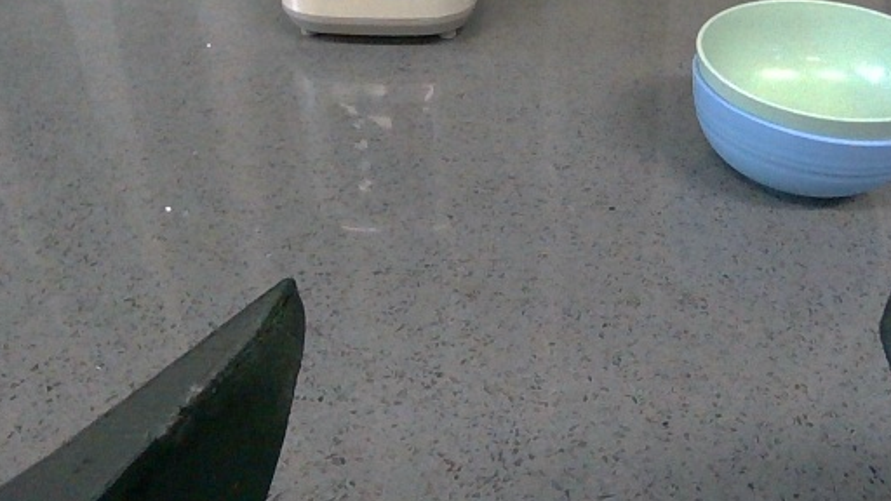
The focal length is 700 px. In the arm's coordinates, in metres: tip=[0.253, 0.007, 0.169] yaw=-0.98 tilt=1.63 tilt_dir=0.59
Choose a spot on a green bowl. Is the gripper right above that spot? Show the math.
Green bowl: at (825, 66)
Where the gripper would land: below the picture
Error right in the picture ~ 0.182 m
Error up in the picture ~ 0.321 m
Picture right, in the arm's axes = (cos(yaw), sin(yaw)) = (cos(-0.98), sin(-0.98)) = (0.557, -0.830)
Picture up, in the arm's axes = (-sin(yaw), cos(yaw)) = (0.830, 0.557)
Move = error right * picture right + error up * picture up = 0.182 * (0.557, -0.830) + 0.321 * (0.830, 0.557) = (0.368, 0.028) m
New position = tip + move = (0.253, 0.007) + (0.368, 0.028) = (0.621, 0.035) m
Distance to move = sqrt(0.368**2 + 0.028**2) = 0.369 m
Lined up (within 0.02 m)? 0.369 >= 0.02, so no
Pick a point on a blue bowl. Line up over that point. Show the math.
Blue bowl: at (815, 155)
Where the gripper would land: below the picture
Error right in the picture ~ 0.134 m
Error up in the picture ~ 0.212 m
Picture right, in the arm's axes = (cos(yaw), sin(yaw)) = (cos(-0.98), sin(-0.98)) = (0.557, -0.830)
Picture up, in the arm's axes = (-sin(yaw), cos(yaw)) = (0.830, 0.557)
Move = error right * picture right + error up * picture up = 0.134 * (0.557, -0.830) + 0.212 * (0.830, 0.557) = (0.251, 0.007) m
New position = tip + move = (0.253, 0.007) + (0.251, 0.007) = (0.504, 0.014) m
Distance to move = sqrt(0.251**2 + 0.007**2) = 0.251 m
Lined up already (within 0.02 m)? 0.251 >= 0.02, so no
